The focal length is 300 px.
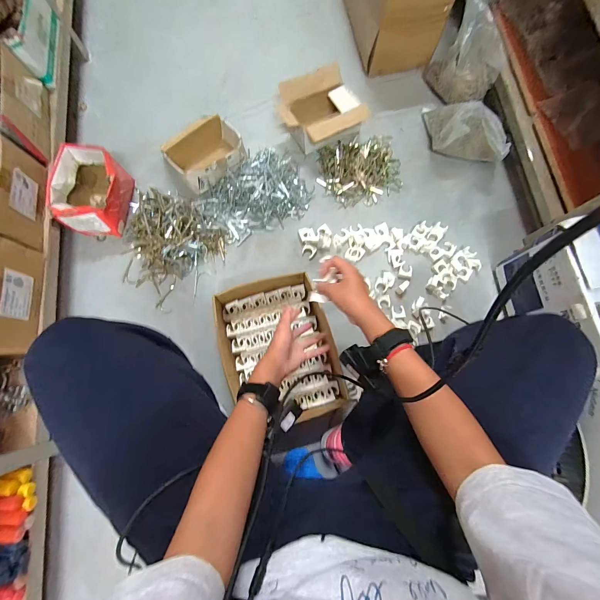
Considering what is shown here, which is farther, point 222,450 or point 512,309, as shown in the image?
point 512,309

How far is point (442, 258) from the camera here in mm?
782

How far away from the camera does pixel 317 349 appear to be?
0.557 metres

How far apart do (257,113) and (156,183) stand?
1.199 feet

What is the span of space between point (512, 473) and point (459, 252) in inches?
24.09

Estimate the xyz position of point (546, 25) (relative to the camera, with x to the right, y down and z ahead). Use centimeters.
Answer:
(61.7, -68.7, 74.5)

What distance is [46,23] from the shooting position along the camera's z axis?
0.748 metres

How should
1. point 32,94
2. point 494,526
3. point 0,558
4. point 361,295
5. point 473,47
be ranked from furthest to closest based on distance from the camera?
point 473,47
point 32,94
point 0,558
point 361,295
point 494,526

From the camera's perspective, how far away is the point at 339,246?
0.786 m

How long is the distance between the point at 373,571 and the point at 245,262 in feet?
2.164

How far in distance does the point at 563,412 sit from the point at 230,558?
41.3 cm

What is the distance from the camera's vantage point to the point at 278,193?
79.7 centimetres

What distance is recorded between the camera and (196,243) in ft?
2.518

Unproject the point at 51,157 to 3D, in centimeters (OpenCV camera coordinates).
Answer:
(-60.4, -34.7, 72.4)

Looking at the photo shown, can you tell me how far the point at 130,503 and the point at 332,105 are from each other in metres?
0.971

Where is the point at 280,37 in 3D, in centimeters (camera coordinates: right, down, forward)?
(-6.0, -83.2, 94.5)

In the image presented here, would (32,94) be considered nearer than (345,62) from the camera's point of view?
Yes

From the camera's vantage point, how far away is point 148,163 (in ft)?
2.771

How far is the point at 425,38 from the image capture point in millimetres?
816

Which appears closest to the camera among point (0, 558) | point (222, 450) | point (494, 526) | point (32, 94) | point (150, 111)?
point (494, 526)

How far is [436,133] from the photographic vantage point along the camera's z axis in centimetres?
81.0

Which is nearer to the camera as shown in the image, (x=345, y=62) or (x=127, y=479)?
(x=127, y=479)

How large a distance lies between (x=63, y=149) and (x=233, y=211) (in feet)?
1.351
